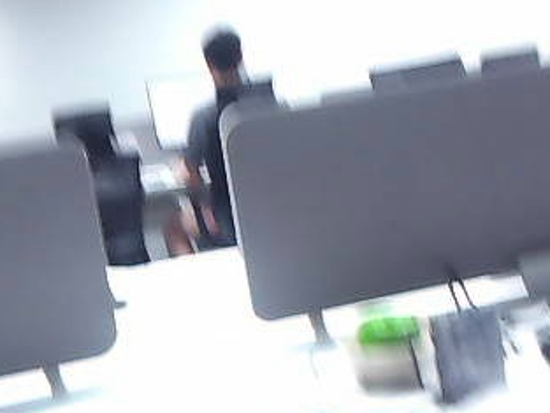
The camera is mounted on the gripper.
Input: how far away is pixel (441,229) from the camera in this shot
Measure in feet. Answer in JSON.
Output: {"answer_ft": 4.4}
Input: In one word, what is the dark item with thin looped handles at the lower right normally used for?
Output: Carrying
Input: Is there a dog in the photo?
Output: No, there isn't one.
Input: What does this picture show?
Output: A blurry, tilted view of a bright room with large grey panels on a white surface, a few items in front of them, and a person in dark clothes in the background.
Input: Is pixel (48,380) at less than 2.7 feet from the camera? Answer in JSON.
Output: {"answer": false}
